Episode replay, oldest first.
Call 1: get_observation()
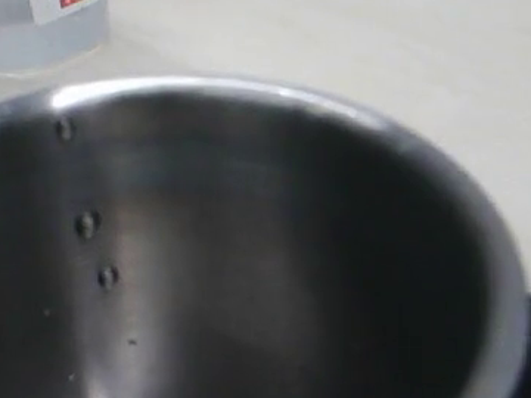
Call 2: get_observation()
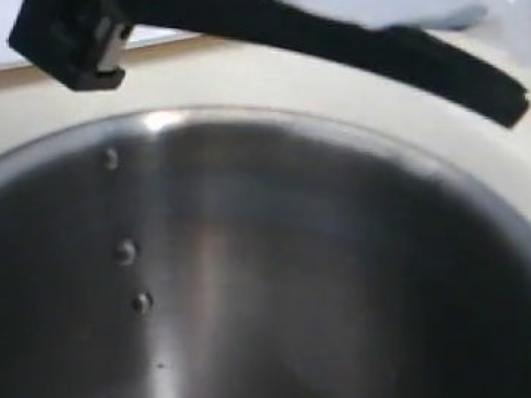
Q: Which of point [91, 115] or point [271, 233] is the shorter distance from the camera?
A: Point [271, 233]
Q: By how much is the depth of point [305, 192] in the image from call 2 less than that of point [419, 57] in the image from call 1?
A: 18.6 cm
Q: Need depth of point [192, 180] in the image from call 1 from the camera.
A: 10.9 cm
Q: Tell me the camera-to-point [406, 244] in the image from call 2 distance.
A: 10.8 cm
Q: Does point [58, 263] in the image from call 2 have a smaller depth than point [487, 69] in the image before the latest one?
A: Yes
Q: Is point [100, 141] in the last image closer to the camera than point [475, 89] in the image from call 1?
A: Yes
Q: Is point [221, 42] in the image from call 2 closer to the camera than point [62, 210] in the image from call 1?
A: No
